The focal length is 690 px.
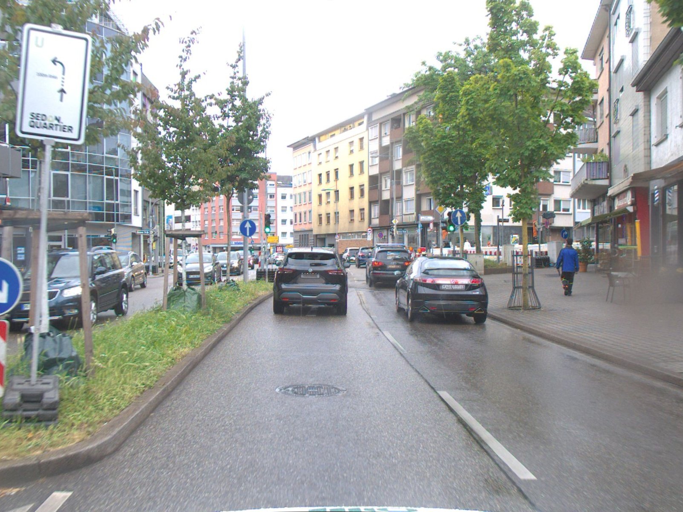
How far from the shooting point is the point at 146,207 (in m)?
58.9

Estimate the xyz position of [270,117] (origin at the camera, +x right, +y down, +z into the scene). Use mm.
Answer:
(-2008, -3729, 19356)

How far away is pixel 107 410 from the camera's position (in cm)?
580

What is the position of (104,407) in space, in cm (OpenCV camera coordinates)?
(-202, 123, 585)

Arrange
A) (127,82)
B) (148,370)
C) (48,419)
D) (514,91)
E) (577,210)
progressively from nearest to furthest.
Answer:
(48,419) < (127,82) < (148,370) < (514,91) < (577,210)

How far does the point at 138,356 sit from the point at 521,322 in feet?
32.1

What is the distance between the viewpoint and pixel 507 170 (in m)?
17.8

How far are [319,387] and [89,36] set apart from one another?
421cm

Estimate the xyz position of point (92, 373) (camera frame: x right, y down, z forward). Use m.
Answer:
(-2.29, 1.03, 6.31)

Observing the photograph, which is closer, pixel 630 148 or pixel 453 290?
pixel 453 290

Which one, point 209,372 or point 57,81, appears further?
point 209,372

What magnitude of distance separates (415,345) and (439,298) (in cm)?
352

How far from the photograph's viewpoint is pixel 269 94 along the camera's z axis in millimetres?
20186

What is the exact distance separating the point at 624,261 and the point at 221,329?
26780mm

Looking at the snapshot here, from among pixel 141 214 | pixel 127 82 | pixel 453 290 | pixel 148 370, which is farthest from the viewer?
pixel 141 214

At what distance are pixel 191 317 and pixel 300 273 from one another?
434 centimetres

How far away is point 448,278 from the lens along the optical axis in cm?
1503

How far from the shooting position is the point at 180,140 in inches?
520

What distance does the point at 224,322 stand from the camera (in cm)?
1325

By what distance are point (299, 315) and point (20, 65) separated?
10.9 metres

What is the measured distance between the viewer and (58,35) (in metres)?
5.31

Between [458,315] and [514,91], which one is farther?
[514,91]

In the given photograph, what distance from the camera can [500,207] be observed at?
70191 millimetres
